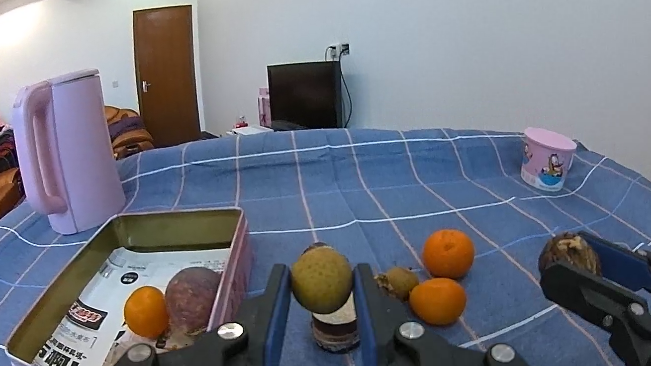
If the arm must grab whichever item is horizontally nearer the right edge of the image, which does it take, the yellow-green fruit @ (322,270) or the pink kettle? the yellow-green fruit
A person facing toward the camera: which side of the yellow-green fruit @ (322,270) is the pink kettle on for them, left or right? right
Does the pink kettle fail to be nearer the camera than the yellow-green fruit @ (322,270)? yes
